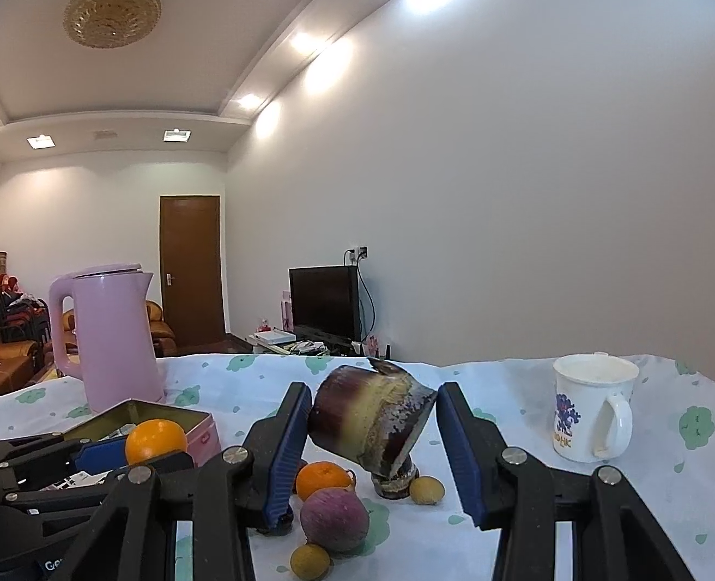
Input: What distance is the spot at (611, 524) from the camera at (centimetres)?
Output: Somewhere near 4 cm.
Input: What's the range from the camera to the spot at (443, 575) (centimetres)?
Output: It's 16 cm away.
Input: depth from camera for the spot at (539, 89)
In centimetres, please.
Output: I'd estimate 105 cm.
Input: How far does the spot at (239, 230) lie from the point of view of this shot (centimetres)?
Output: 382 cm, roughly.
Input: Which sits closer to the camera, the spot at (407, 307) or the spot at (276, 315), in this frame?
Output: The spot at (407, 307) is nearer the lens.
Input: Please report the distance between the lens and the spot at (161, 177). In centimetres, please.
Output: Roughly 383 cm.
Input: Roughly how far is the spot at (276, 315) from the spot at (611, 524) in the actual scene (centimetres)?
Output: Looks like 311 cm.
